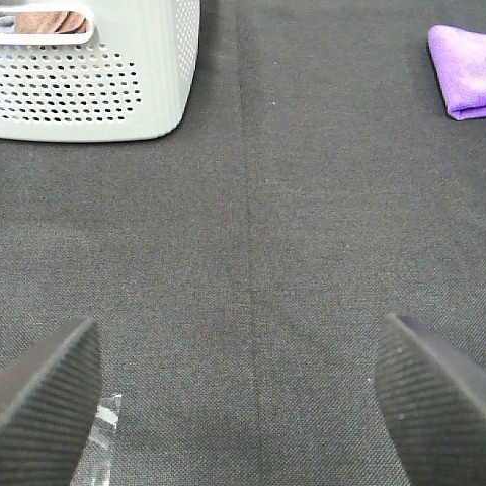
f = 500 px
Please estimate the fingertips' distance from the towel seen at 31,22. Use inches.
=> 12.8 in
